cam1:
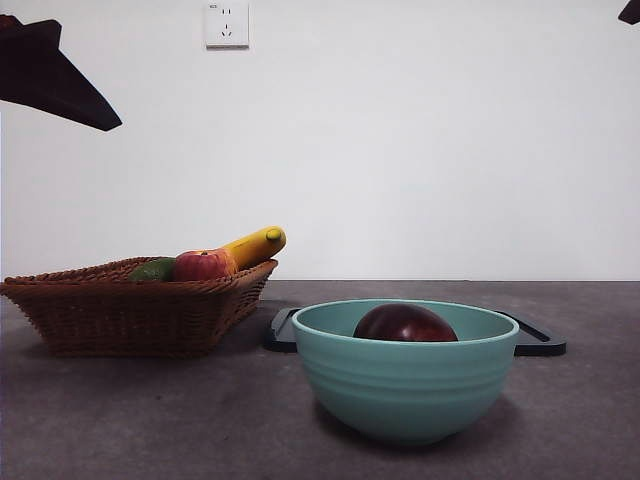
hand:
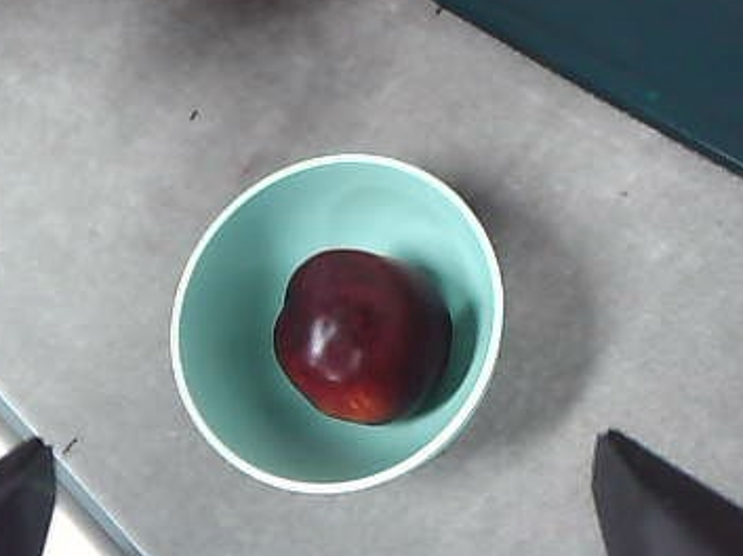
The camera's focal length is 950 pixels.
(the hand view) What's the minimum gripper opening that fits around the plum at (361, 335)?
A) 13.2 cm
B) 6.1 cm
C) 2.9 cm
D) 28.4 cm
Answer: B
